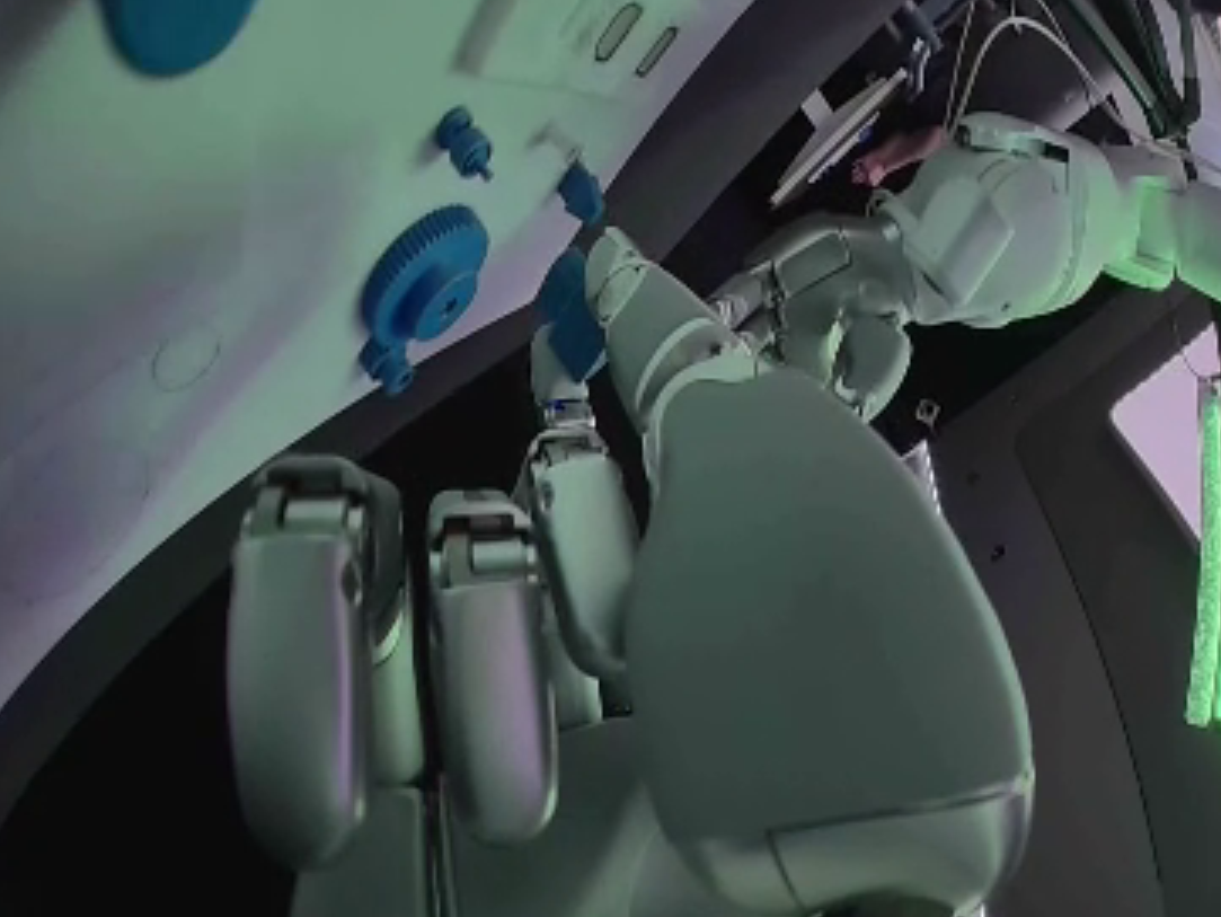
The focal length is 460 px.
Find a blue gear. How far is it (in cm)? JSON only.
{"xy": [427, 279], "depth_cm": 16.2}
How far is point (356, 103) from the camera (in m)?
0.089
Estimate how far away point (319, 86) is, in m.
0.075
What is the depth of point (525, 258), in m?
0.275
